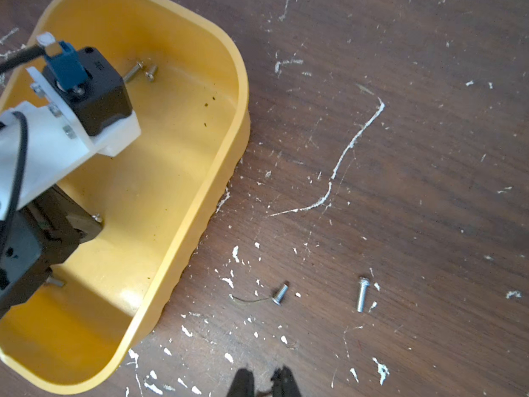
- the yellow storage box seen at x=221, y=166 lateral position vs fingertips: left 25 mm
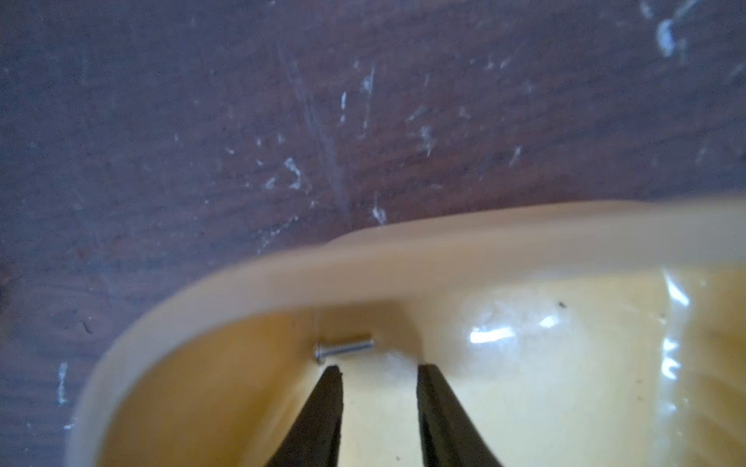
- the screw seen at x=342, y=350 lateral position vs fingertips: left 13 mm
